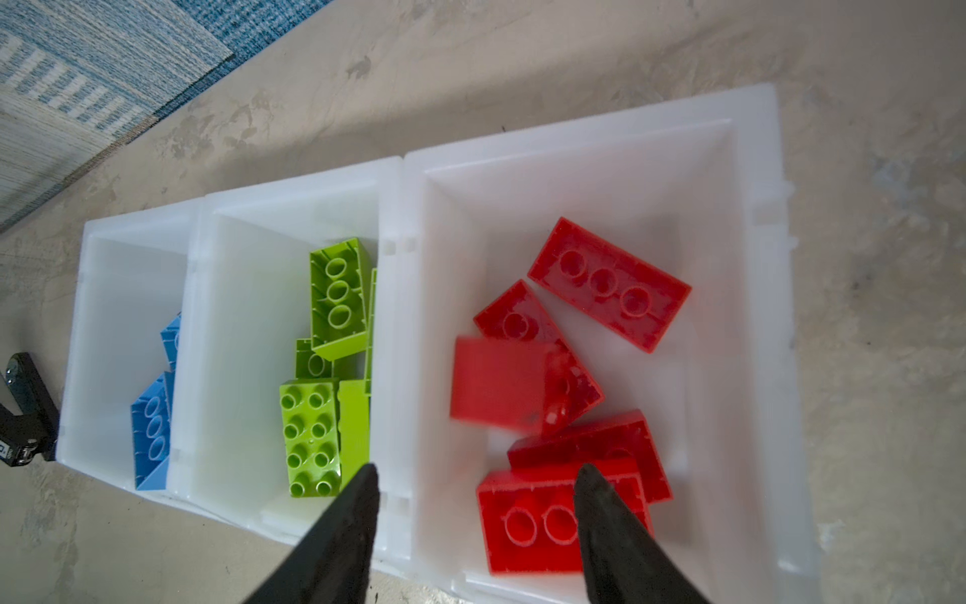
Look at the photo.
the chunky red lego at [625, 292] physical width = 3.1 cm.
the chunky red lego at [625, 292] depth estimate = 15.0 cm.
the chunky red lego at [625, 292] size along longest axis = 6.3 cm.
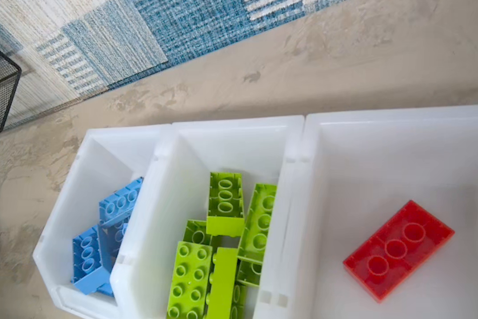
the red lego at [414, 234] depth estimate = 20.5 cm.
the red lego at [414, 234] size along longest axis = 6.4 cm.
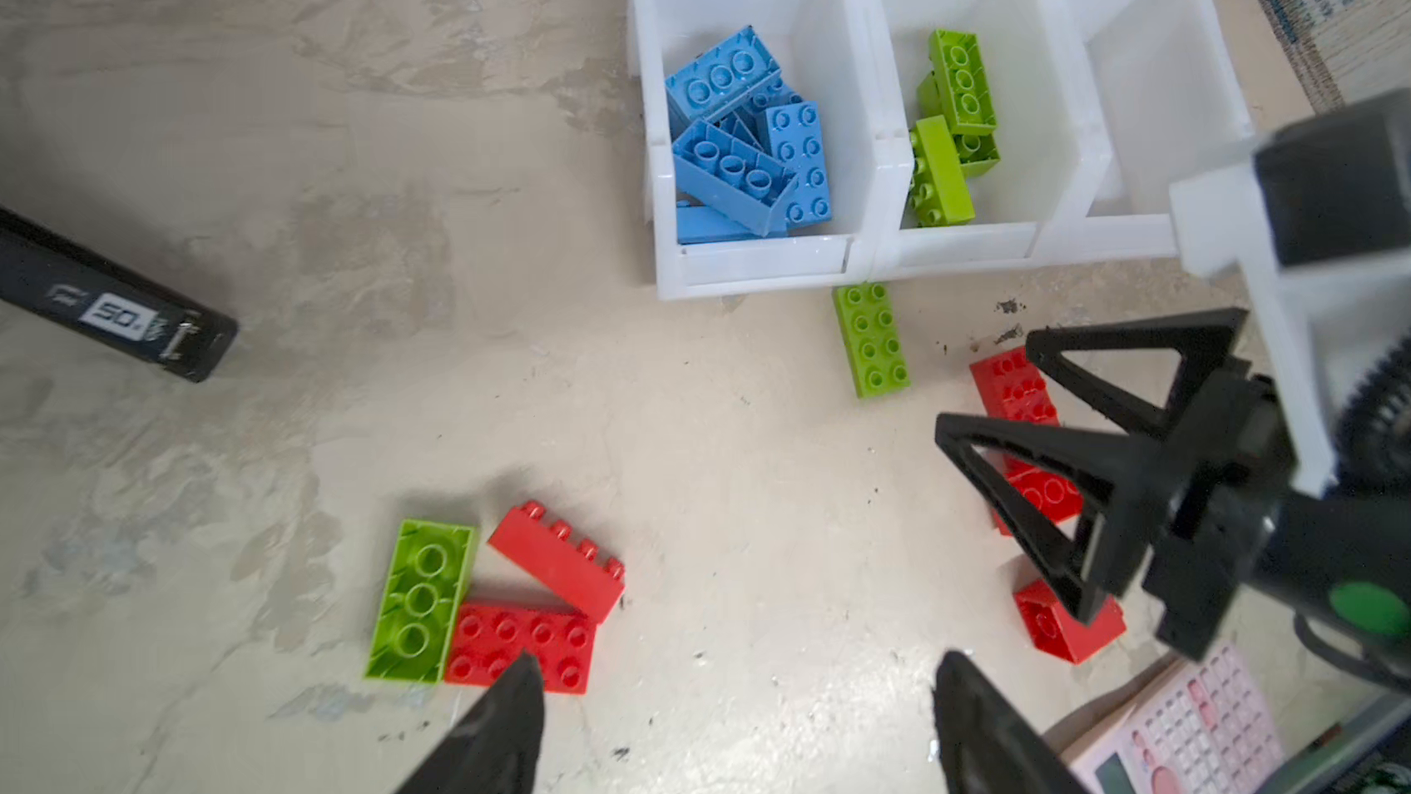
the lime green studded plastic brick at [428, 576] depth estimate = 25.6 cm.
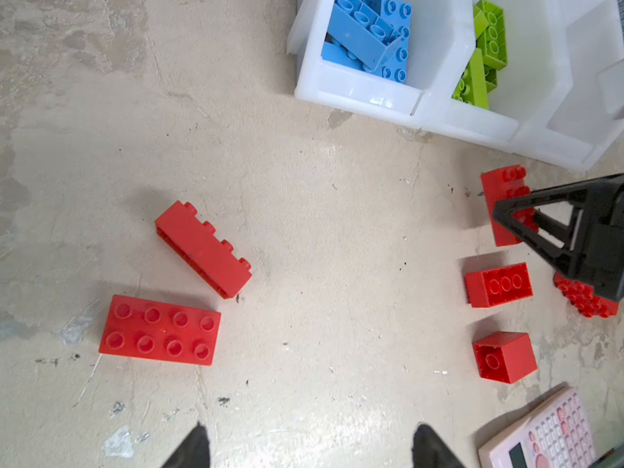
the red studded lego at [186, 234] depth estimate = 20.3 cm.
